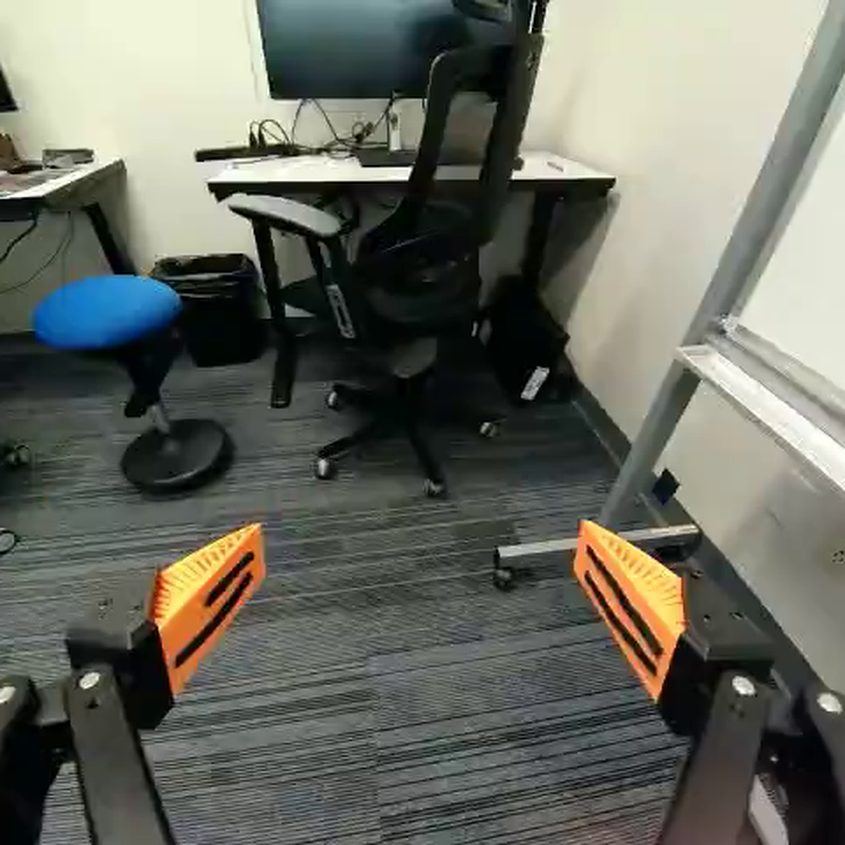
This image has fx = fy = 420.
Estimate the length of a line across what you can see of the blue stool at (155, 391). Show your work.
Physical span ≈ 60.0 cm
Opposite edges: (84, 279), (209, 477)
Apparent span = √((209 − 84)² + (477 − 279)²) = 234 px
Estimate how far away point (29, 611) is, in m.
0.99
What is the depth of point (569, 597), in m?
1.05
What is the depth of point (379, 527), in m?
1.20
